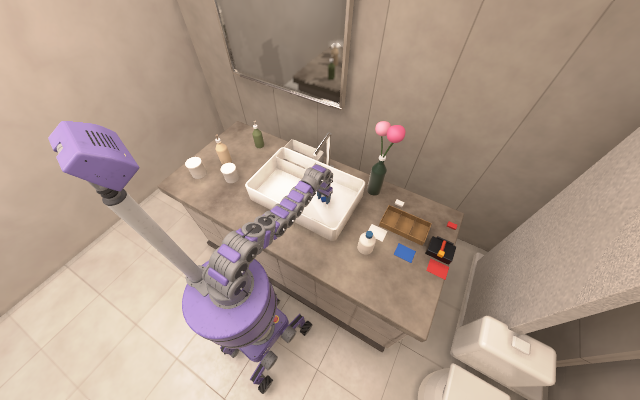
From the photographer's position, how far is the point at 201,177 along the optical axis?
1733 millimetres

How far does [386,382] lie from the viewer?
5.805 feet

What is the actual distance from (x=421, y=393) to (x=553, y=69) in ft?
6.408

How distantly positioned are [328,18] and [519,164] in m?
1.499

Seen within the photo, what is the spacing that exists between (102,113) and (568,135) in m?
3.150

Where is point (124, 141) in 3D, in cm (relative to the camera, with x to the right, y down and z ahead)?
(-172.0, -51.5, 228.2)

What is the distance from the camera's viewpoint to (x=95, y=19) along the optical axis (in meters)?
1.788

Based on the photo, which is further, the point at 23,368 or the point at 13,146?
the point at 23,368

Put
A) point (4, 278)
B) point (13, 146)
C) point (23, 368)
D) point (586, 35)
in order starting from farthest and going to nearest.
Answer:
point (4, 278) > point (23, 368) > point (13, 146) > point (586, 35)

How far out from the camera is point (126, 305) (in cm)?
206.5

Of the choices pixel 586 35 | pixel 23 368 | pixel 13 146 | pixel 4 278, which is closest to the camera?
pixel 586 35

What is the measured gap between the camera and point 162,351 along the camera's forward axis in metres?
1.877

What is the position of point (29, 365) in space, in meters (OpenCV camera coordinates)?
(-2.044, 1.164, 1.825)

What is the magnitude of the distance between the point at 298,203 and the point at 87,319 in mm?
2084

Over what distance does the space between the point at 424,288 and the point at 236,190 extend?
1.236m

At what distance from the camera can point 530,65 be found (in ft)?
4.195

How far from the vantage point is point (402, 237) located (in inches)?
58.07

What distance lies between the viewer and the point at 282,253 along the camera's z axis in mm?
1416

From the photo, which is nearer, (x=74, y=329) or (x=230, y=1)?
(x=230, y=1)

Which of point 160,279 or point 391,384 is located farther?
point 160,279

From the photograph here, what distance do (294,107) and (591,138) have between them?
6.440 ft

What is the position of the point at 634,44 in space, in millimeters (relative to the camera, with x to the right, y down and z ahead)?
(1291, -638, 1065)

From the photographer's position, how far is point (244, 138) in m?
1.978
